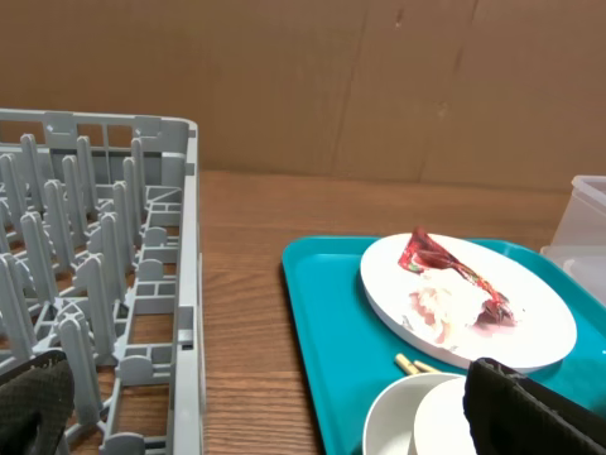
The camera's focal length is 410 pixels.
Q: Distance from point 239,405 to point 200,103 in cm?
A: 41.5
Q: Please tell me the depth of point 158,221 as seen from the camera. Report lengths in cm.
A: 43.4
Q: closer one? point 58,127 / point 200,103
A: point 58,127
